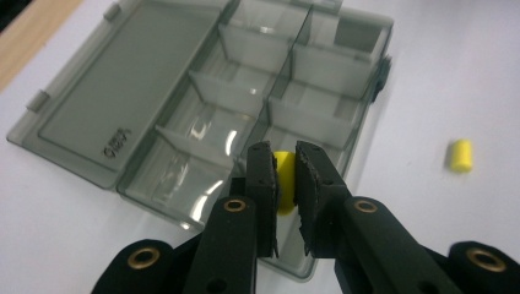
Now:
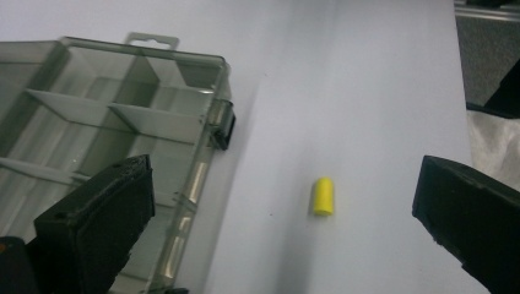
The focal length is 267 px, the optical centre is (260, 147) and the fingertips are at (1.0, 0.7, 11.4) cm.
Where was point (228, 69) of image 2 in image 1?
[392, 31]
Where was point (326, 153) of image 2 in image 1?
[463, 119]
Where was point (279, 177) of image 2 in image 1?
[417, 133]
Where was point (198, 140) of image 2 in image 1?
[369, 85]
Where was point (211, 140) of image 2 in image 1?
[374, 88]
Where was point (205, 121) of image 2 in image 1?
[375, 70]
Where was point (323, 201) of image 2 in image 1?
[464, 157]
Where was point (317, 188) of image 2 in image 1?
[457, 146]
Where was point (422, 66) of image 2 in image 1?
out of view
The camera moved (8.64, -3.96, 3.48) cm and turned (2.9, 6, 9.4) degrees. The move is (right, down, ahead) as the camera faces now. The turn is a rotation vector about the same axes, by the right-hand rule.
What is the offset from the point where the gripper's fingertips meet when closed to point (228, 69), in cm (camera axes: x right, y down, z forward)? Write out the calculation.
In image 1: (392, 31)
Lens distortion: small
Corrected for the turn = (392, 31) rotated by (-2.9, -6, -9.4) degrees = (339, 35)
Parallax in x = 339 − 228 = 111 px
Pixels from centre = 339 − 260 = 79 px
Depth = (focal length × move right − pixels from centre × move ahead) / parallax = (267 × 8.64 − 79 × 3.48) / 111 = (2306.88 − 274.92) / 111 = 2031.96 / 111 = 18.3 cm
Right of the camera = (x − centre x) × depth / focal length = (228 − 260) × 18.3 / 267 = -2.2 cm
Down from the camera = (y − centre y) × depth / focal length = (69 − 147) × 18.3 / 267 = -5.3 cm
Offset = (right, down, depth) − fingertips = (-2.2, -5.3, 18.3) − (1.0, 0.7, 11.4) = (-3.2, -6.0, 6.9) cm
Between the fingers? no
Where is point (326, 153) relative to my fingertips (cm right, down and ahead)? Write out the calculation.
In image 1: (463, 119)
Lens distortion: small
Corrected for the turn = (463, 119) rotated by (-2.9, -6, -9.4) degrees = (415, 106)
Parallax in x = 415 − 326 = 89 px
Pixels from centre = 415 − 260 = 155 px
Depth = (focal length × move right − pixels from centre × move ahead) / parallax = (267 × 8.64 − 155 × 3.48) / 89 = (2306.88 − 539.4) / 89 = 1767.48 / 89 = 19.9 cm
Right of the camera = (x − centre x) × depth / focal length = (326 − 260) × 19.9 / 267 = 4.9 cm
Down from the camera = (y − centre y) × depth / focal length = (153 − 147) × 19.9 / 267 = 0.4 cm
Offset = (right, down, depth) − fingertips = (4.9, 0.4, 19.9) − (1.0, 0.7, 11.4) = (3.9, -0.3, 8.5) cm
Between the fingers? no
